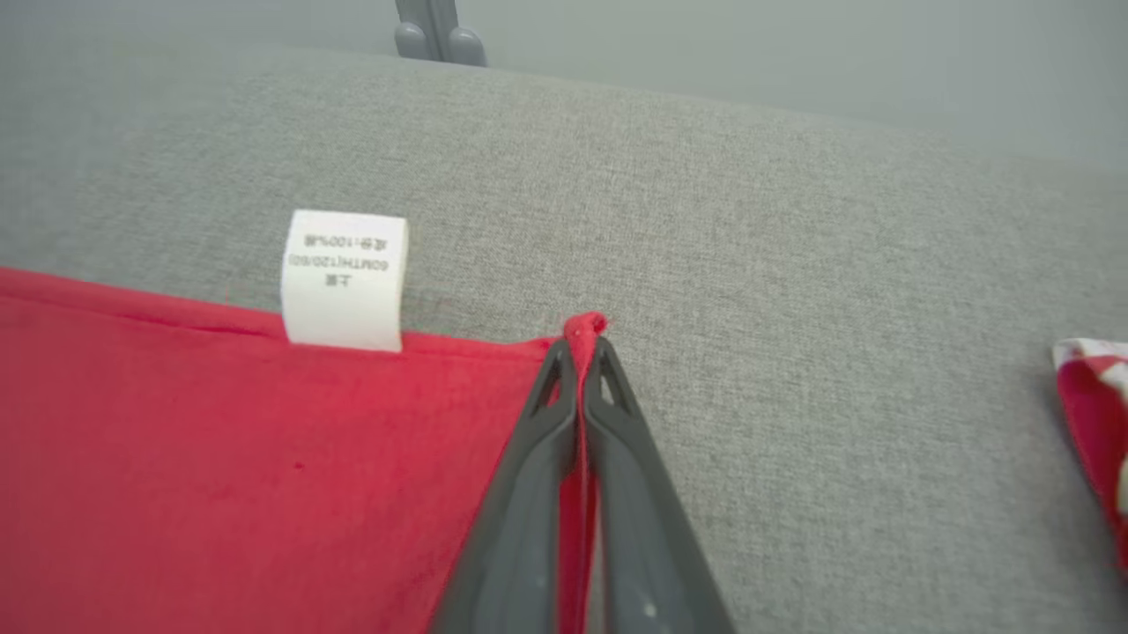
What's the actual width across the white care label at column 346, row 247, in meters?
0.028 meters
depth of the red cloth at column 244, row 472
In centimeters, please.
10.5 centimeters
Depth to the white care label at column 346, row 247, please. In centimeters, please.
10.0 centimeters
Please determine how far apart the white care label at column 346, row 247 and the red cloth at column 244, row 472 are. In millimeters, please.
62 millimeters
